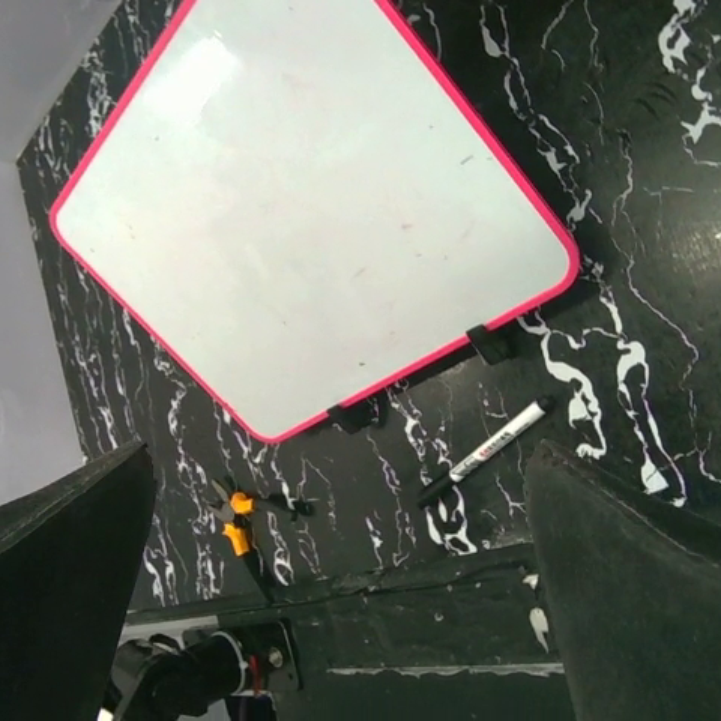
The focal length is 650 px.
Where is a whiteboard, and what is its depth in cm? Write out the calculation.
Location: (304, 214)
Opposite edges: (160, 38), (416, 368)
Apparent span = √((416 − 160)² + (368 − 38)²) = 418 px
True span ≈ 27.8 cm
Depth = focal length × true span / apparent span = 650 × 27.8 / 418 = 43.2 cm
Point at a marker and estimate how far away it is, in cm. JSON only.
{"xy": [546, 404], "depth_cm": 44.0}
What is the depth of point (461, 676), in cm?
50.7
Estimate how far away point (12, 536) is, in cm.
8.6
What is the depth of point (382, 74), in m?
0.366
